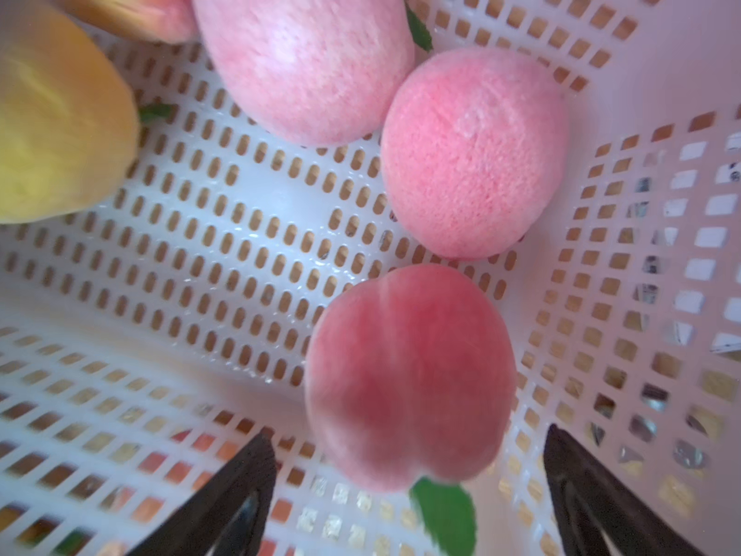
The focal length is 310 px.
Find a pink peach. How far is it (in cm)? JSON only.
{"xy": [409, 375], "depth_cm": 9.6}
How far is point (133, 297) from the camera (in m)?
0.165
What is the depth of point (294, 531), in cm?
11.4
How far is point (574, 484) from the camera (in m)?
0.081
